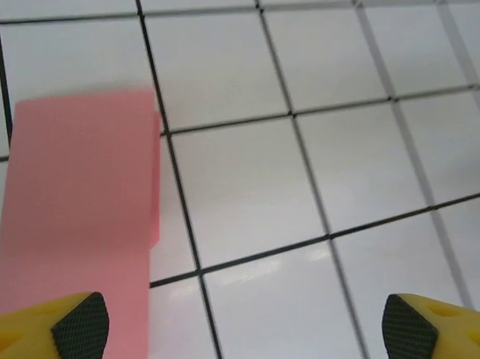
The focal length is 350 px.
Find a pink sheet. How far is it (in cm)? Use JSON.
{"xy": [78, 231], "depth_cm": 22.0}
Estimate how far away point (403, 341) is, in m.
0.084
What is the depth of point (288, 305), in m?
0.240
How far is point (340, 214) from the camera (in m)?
0.267
